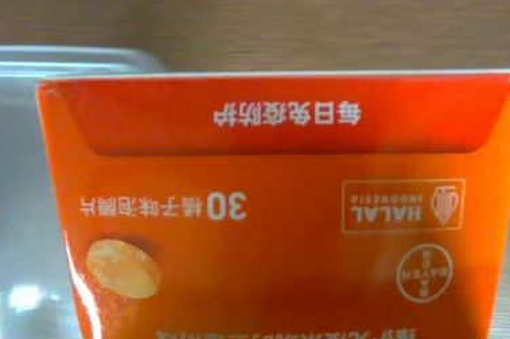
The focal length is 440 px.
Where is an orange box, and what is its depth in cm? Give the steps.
Pixel: (285, 201)
Edge pixels: (70, 266), (501, 263)
Size in pixels = √((501 − 70)² + (266 − 263)²) = 431 px
Actual size ≈ 6.5 cm
Depth = focal length × actual size / size in pixels = 440 × 6.5 / 431 = 6.6 cm
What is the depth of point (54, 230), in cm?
32.6
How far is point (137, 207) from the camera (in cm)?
6.1
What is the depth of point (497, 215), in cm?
6.4
